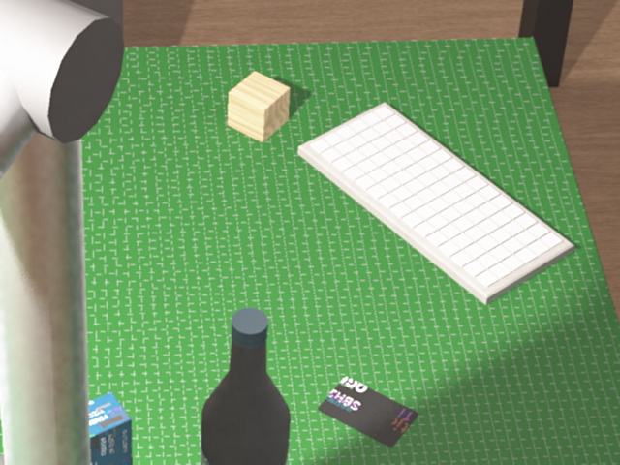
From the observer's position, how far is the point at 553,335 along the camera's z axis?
205.3 centimetres

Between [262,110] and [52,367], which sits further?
[262,110]

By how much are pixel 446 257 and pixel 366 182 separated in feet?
0.451

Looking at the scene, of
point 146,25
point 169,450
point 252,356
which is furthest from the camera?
point 146,25

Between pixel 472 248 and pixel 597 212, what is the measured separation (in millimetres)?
1355

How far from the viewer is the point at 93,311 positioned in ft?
6.711

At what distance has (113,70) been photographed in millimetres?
1317

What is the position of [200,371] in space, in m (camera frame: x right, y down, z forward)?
(-0.109, 0.138, 1.992)

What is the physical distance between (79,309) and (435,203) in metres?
0.788

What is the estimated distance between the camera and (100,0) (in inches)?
122.07

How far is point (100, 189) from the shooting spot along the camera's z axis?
2.182 meters

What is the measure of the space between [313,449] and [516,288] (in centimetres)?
31.4

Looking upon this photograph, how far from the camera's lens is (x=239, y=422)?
166.8cm

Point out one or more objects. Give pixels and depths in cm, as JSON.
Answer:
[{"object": "keyboard", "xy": [436, 202], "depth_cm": 216.7}, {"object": "cube", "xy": [258, 107], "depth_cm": 222.2}]

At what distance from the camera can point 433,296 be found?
2.085 metres

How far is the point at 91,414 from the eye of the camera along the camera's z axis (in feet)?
5.517

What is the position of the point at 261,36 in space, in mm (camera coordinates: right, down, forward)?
(-91, -367, 3748)

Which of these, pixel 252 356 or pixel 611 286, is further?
pixel 611 286
